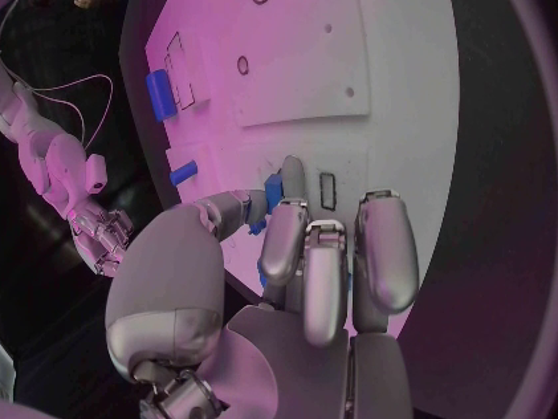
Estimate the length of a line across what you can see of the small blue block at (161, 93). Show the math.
Actual size ≈ 5.7 cm
Edges: (155, 72), (168, 118)
Size in pixels = √((168 - 155)² + (118 - 72)²) = 48 px
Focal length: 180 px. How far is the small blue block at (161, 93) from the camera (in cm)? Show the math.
Distance from the camera = focal length × actual size / size in pixels = 180 × 5.7 / 48 = 21.4 cm
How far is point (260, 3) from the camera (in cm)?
9.4
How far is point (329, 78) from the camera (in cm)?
9.0
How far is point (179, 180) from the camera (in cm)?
22.8
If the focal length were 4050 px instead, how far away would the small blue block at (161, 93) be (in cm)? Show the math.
Distance from the camera = focal length × actual size / size in pixels = 4050 × 5.7 / 48 = 480.9 cm
